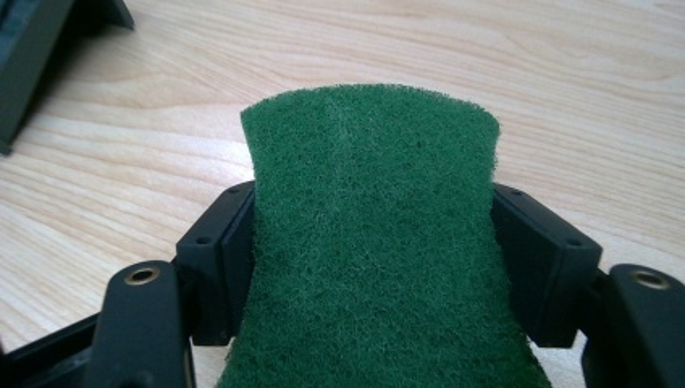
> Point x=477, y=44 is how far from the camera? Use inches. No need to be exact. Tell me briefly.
7 inches, roughly.
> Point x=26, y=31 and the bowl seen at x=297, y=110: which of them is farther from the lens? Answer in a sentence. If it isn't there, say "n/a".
n/a
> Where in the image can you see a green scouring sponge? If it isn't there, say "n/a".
x=375, y=243
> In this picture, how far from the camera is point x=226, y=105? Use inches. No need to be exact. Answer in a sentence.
I'd estimate 6 inches.
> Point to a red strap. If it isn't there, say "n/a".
n/a
